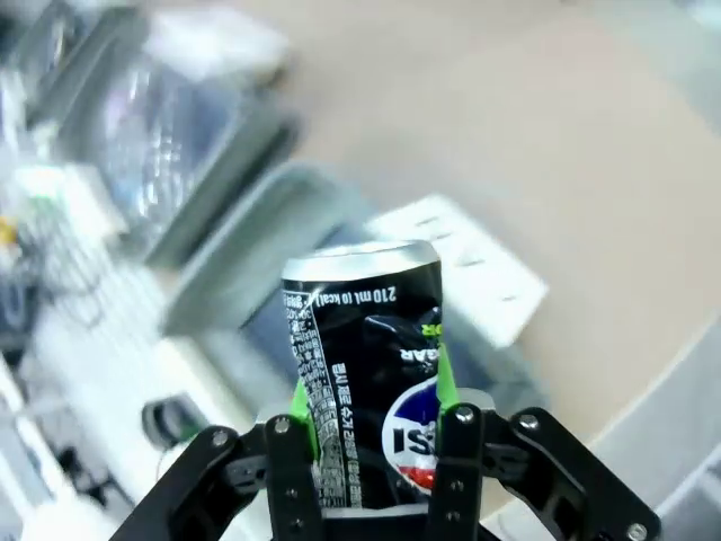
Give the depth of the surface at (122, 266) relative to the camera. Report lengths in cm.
65.0 cm or so.
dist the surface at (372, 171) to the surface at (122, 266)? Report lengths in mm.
Straight line: 513 mm.
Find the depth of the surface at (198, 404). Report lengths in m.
I'd estimate 0.332 m.
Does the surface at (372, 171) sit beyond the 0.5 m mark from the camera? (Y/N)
N
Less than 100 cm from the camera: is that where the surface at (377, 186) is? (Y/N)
Y
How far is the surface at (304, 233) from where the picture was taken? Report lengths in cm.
39.0 cm from the camera.
